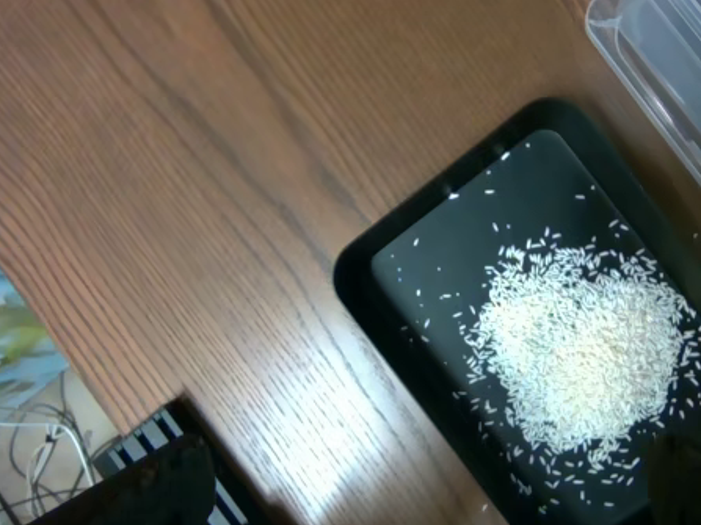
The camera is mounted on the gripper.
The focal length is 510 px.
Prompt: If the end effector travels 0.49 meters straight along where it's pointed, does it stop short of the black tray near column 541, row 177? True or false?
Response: False

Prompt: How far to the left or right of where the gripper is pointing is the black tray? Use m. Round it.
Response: Right: 0.08 meters

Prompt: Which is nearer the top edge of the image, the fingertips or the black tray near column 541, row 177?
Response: The black tray near column 541, row 177

